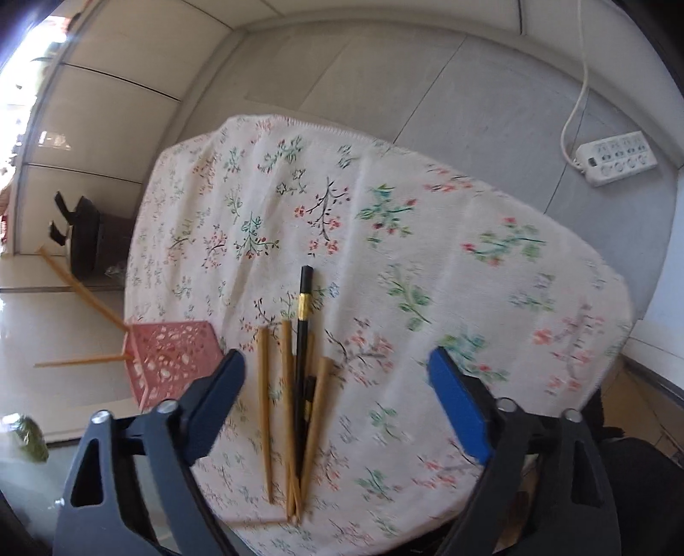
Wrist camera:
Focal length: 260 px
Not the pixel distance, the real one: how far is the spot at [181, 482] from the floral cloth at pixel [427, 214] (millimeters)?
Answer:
177 mm
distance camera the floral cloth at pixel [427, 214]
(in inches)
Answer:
6.2 in
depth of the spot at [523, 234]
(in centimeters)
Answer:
12.9 cm
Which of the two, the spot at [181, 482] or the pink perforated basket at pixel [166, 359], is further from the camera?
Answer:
The pink perforated basket at pixel [166, 359]
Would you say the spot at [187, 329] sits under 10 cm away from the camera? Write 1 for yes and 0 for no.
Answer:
0
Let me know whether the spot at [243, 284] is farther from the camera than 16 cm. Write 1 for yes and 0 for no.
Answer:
1
